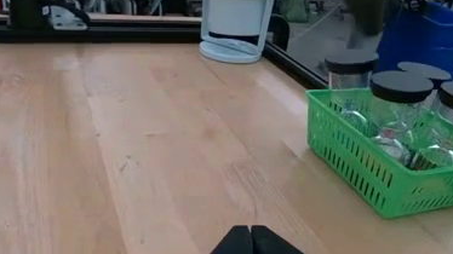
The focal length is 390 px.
Q1. Straight-line distance, gripper fingertips to the green basket located at (403, 191)?
A1. 238 millimeters.

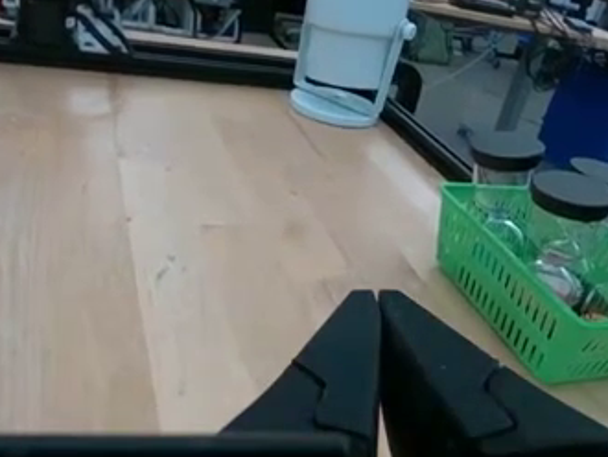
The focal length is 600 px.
Q2. Straight-line distance, gripper fingertips to the green basket located at (573, 349)?
A2. 248 millimeters.

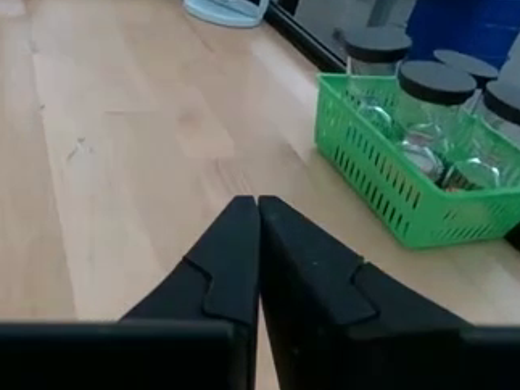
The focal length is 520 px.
Q3. Straight-line distance, gripper fingertips to the green basket located at (435, 218)?
A3. 244 millimeters.

